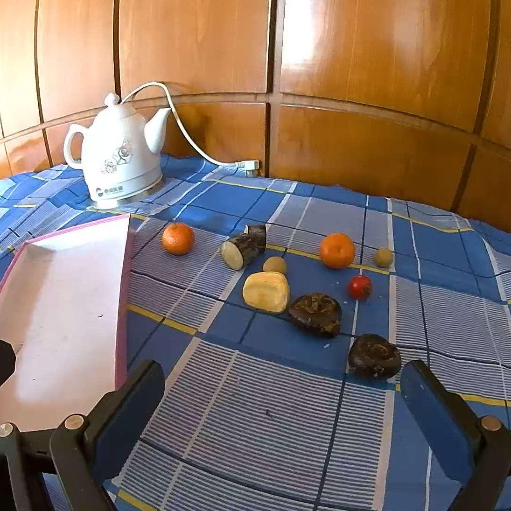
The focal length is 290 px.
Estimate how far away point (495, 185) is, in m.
0.434
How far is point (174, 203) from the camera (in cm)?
43.5
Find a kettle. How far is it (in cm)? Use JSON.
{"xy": [120, 151], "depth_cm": 38.2}
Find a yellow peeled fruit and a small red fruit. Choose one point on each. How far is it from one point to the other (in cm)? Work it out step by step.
Yellow peeled fruit: pixel (265, 292), depth ≈ 27.3 cm
Small red fruit: pixel (361, 285), depth ≈ 29.0 cm
Gap in the image plane ≈ 9.9 cm
Depth gap = 29.0 - 27.3 = 1.7 cm
Total distance = sqrt(gap in the image plane^2 + depth gap^2) = sqrt(9.9^2 + 1.7^2) = 10.0 cm
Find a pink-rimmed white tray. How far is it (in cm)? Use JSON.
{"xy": [58, 304], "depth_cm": 25.1}
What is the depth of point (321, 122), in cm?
46.8
